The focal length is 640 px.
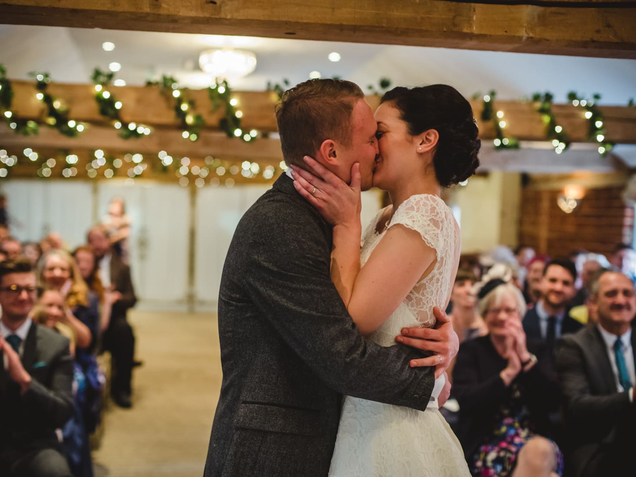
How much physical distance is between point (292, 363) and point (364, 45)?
209 inches

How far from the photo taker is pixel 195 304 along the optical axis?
13.2 m

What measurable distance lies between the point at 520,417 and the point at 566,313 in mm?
1935

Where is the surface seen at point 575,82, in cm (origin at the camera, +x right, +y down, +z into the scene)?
(245, -149, 614)

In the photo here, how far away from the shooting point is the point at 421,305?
1.58 meters

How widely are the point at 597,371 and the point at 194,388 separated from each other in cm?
438

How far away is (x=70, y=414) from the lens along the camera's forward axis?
301 cm

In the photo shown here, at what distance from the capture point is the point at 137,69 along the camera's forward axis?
24.4 ft

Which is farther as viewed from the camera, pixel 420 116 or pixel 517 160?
pixel 517 160

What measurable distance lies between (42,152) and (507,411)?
35.2 ft

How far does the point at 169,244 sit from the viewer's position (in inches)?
521

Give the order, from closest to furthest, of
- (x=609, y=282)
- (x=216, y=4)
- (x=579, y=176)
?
(x=216, y=4)
(x=609, y=282)
(x=579, y=176)

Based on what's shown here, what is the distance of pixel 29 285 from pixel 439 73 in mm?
5503

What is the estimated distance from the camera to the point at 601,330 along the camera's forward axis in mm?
3335

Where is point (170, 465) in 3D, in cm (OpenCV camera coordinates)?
(-102, 157, 439)

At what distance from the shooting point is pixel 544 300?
15.1 ft

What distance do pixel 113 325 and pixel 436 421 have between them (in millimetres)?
5014

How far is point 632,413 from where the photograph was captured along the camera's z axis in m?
1.41

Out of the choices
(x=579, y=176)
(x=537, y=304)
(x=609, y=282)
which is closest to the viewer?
(x=609, y=282)

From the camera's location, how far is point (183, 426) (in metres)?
5.30

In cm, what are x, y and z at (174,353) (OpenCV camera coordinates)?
(-194, 154, 854)

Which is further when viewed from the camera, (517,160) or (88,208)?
(88,208)

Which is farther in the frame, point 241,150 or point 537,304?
point 241,150
